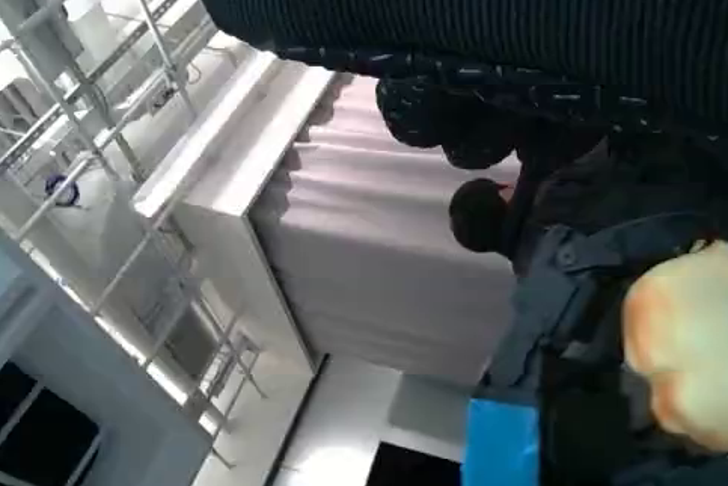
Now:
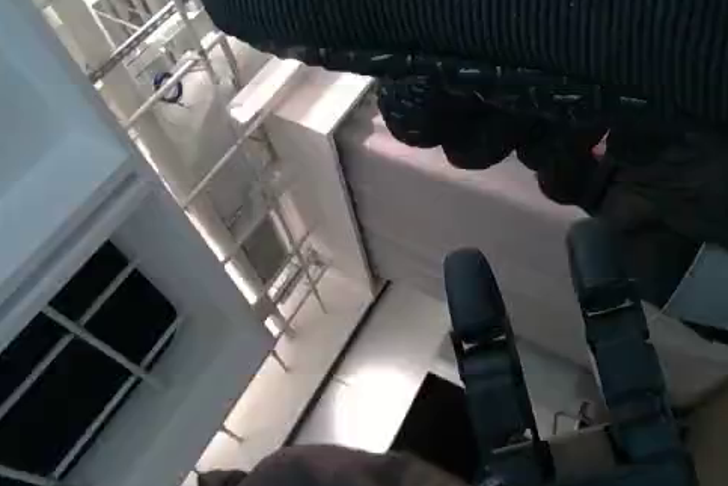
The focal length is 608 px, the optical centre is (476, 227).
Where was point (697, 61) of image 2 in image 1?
on the gripper
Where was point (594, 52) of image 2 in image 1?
on the gripper
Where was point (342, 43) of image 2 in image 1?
on the gripper
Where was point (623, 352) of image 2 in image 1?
moved
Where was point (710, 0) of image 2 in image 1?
on the gripper
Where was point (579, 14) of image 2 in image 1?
on the gripper
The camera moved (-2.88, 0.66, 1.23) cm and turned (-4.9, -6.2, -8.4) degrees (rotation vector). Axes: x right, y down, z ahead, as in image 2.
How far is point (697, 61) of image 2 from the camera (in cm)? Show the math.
In image 1: it moves with the camera, so can't triangulate
Estimated depth ≈ 6.0 cm
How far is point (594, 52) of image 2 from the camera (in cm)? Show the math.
In image 1: it moves with the camera, so can't triangulate
Estimated depth ≈ 6.5 cm
